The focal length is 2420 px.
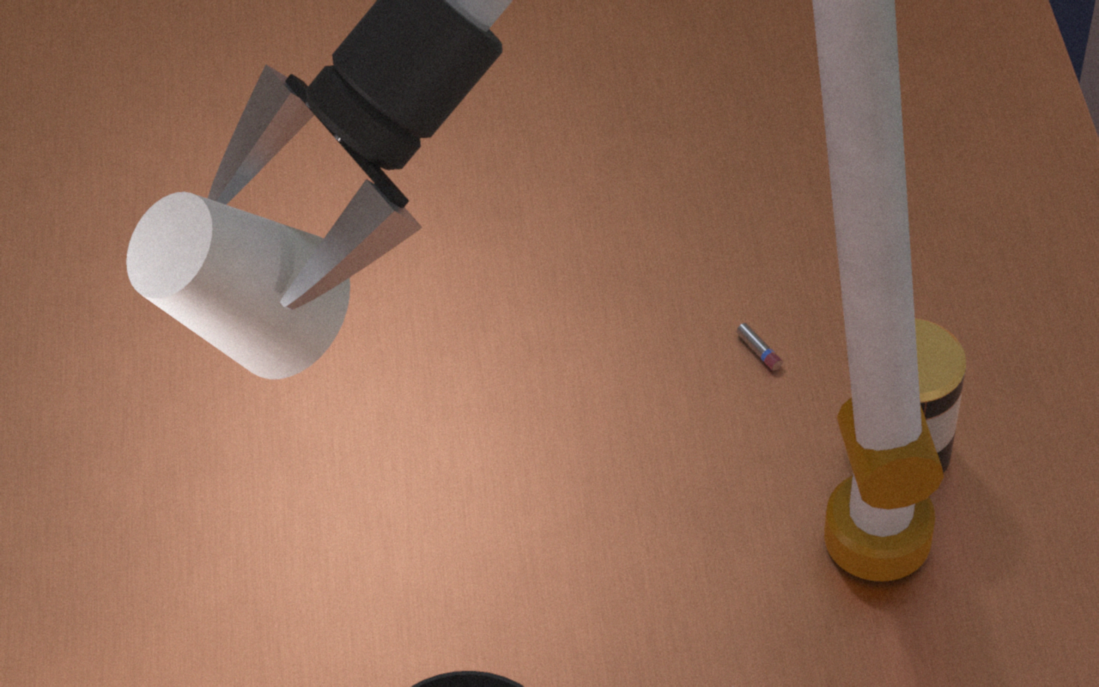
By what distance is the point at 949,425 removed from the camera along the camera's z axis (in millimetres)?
1658

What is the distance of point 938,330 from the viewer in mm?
1653

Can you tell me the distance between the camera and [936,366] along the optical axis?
5.357 ft

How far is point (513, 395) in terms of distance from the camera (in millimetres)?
1768

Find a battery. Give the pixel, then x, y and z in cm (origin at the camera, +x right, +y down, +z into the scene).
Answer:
(759, 346), at (15.4, 0.2, 177.8)

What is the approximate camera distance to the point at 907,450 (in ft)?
5.111

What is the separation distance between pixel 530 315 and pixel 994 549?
0.390 m

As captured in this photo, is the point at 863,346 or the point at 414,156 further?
the point at 414,156

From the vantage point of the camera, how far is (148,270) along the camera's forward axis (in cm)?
131.6

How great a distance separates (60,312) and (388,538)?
1.101 feet

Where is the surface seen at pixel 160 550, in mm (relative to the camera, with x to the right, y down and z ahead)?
(-272, 144, 1689)

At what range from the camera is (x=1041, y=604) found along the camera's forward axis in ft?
5.378

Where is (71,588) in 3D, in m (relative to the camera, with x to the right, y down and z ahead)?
(-0.330, 0.169, 1.670)

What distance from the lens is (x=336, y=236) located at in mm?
1304

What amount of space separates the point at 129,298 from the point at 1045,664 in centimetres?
73.2

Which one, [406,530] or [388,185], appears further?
[406,530]

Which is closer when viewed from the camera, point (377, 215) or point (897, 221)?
point (377, 215)

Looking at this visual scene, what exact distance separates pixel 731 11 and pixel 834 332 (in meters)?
0.357
